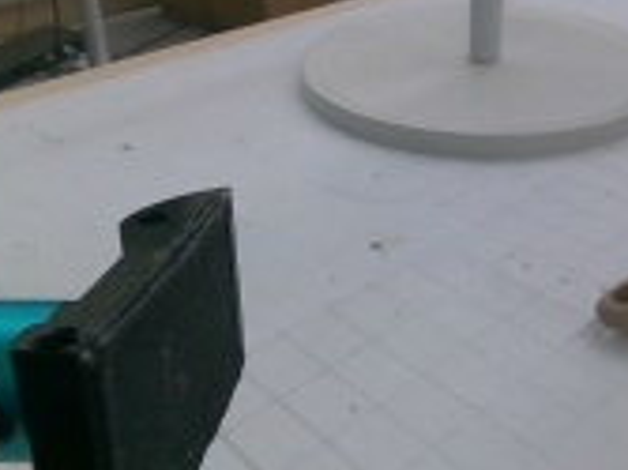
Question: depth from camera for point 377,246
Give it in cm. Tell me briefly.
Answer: Along the camera's viewing axis, point 377,246 is 32.1 cm out.

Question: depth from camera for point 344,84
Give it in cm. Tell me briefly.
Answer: Along the camera's viewing axis, point 344,84 is 43.7 cm out.

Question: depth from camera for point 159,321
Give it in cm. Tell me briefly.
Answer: Along the camera's viewing axis, point 159,321 is 8.1 cm out.

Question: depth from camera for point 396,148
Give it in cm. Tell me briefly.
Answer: Along the camera's viewing axis, point 396,148 is 39.2 cm out.

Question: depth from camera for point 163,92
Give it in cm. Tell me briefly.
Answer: Along the camera's viewing axis, point 163,92 is 47.4 cm out.

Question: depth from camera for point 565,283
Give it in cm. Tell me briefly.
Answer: Along the camera's viewing axis, point 565,283 is 28.9 cm out.

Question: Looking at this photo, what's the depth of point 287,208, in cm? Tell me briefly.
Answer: From the viewpoint of this photo, point 287,208 is 35.2 cm away.

